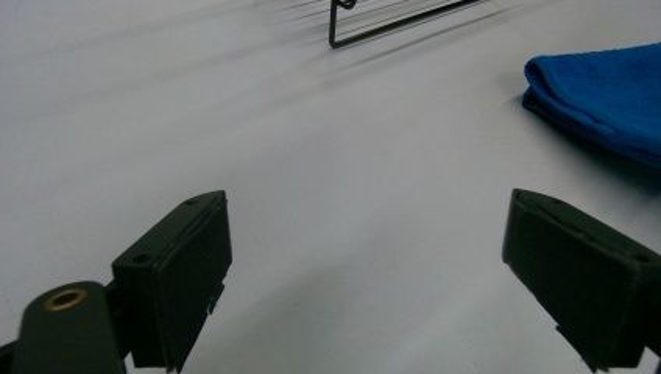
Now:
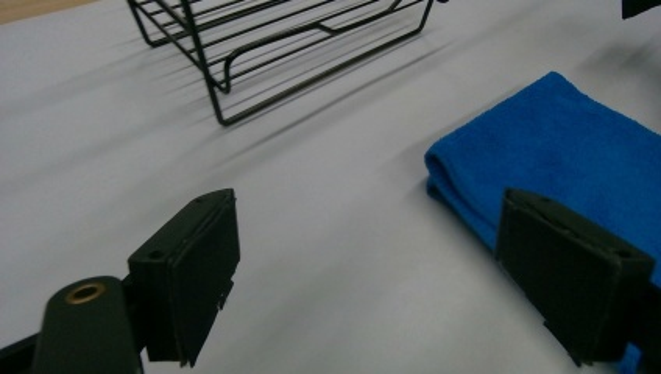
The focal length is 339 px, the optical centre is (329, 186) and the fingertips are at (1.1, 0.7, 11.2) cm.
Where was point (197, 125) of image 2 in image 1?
[309, 46]
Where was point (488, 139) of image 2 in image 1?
[588, 68]
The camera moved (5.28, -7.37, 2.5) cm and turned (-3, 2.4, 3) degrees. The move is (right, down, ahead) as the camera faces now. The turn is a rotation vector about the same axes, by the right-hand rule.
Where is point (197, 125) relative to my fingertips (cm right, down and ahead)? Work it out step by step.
Match in image 1: (309, 46)
Lens distortion: small
Without the rotation = (309, 46) rotated by (3, -2.4, -3) degrees = (286, 26)
Disparity in y = 26 - 125 = -99 px
Pixels from centre = 26 - 186 = -160 px
Depth = (focal length * move down - pixels from centre * move ahead) / disparity = (339 * (-7.37) - (-160) * 2.5) / (-99) = (-2498.43 - (-400)) / (-99) = -2098.43 / (-99) = 21.2 cm
Right of the camera = (x - centre x) * depth / focal length = (197 - 329) * 21.2 / 339 = -8.3 cm
Down from the camera = (y - centre y) * depth / focal length = (125 - 186) * 21.2 / 339 = -3.8 cm
Offset = (right, down, depth) - fingertips = (-8.3, -3.8, 21.2) - (1.1, 0.7, 11.2) = (-9.4, -4.5, 10.0) cm
Is that point where the fingertips would close? no
